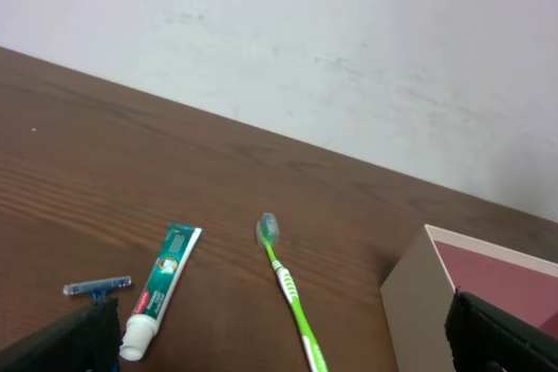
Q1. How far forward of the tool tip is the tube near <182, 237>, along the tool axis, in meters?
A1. approx. 0.202 meters

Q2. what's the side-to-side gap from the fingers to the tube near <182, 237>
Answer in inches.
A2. 3.5 inches left

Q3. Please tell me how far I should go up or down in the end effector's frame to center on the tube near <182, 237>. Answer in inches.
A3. 4.3 inches down

